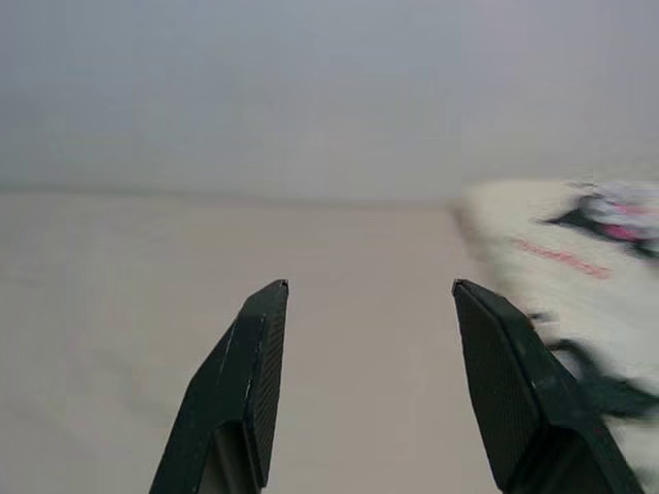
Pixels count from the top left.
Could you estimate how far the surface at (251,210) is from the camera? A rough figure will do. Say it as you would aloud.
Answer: Eighty-five centimetres.
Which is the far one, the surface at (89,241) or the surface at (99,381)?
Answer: The surface at (89,241).
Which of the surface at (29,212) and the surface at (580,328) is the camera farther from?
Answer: The surface at (29,212).
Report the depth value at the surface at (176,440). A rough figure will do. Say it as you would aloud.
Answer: Six centimetres.
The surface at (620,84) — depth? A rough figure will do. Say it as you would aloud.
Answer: Eighty centimetres.
